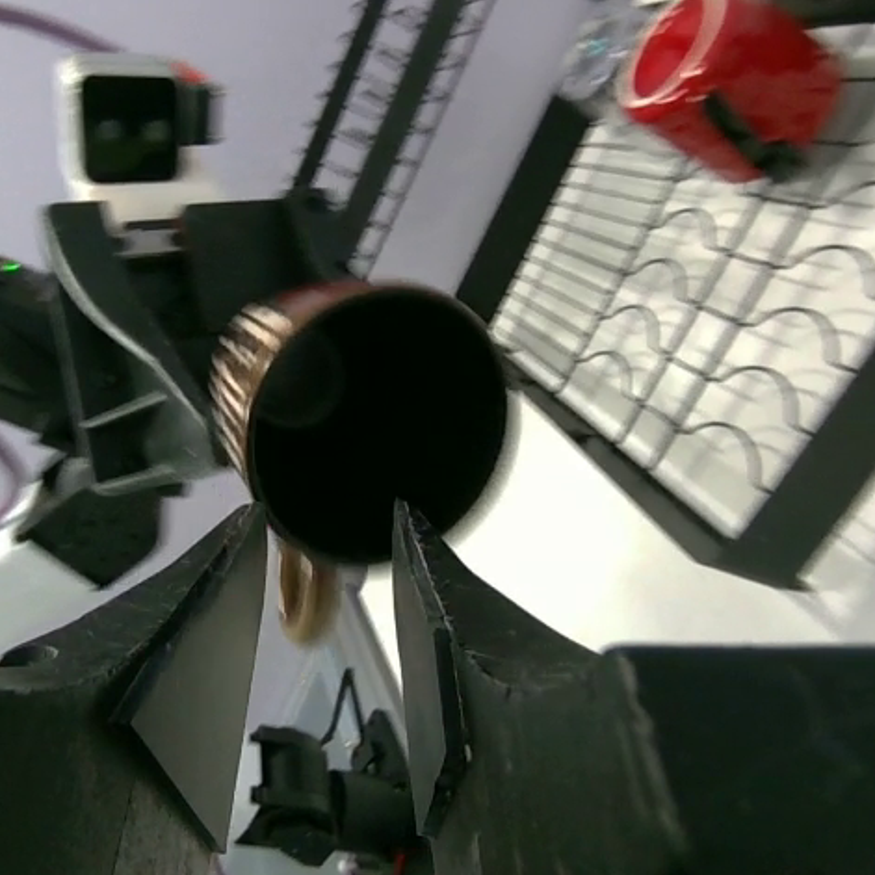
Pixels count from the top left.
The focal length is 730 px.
the rack seen at (x=723, y=340) approach depth from the jaw tips (cm) ... 24.2
required lateral move for the red mug ... right
gripper advance needed to reach the tan cup (cm) ... 6.2
